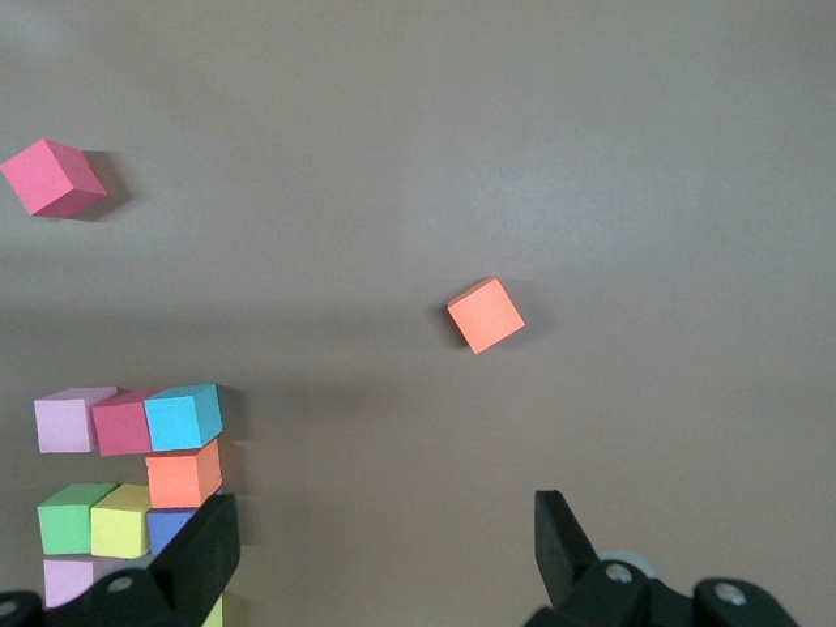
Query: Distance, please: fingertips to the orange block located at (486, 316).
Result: 39 centimetres
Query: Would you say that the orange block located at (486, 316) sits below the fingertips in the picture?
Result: no
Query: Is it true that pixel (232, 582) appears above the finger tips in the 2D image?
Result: no
